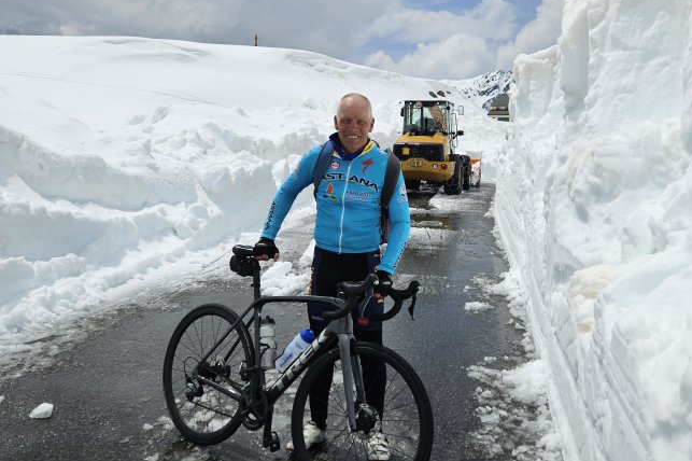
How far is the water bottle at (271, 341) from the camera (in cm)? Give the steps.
Opposite edges: (266, 316), (271, 369)
Actual size ~ 32.5 cm
Size in pixels = sqrt((271 - 266)**2 + (369 - 316)**2) = 53 px
Focal length ~ 570 px
Depth = focal length * actual size / size in pixels = 570 * 32.5 / 53 = 349.5 cm
